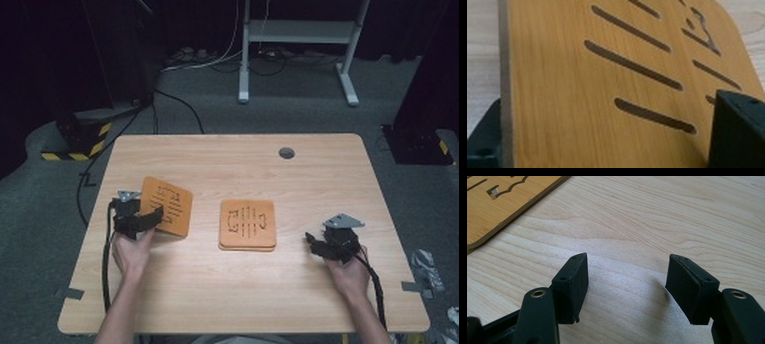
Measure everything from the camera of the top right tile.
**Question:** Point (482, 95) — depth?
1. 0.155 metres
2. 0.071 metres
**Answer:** 1. 0.155 metres

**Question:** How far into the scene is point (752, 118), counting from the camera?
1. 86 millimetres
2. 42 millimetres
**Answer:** 1. 86 millimetres

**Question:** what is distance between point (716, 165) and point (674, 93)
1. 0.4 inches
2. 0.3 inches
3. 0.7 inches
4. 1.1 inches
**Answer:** 4. 1.1 inches

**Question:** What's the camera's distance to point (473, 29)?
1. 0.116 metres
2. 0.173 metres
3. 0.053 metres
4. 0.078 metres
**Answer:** 2. 0.173 metres

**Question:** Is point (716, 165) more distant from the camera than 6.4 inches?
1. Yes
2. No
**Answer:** 2. No

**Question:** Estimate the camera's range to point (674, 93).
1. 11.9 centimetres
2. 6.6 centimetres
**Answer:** 1. 11.9 centimetres

